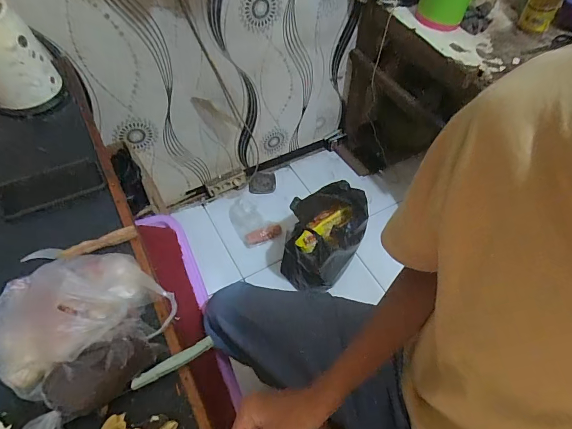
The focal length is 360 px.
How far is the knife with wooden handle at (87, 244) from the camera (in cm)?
57.3
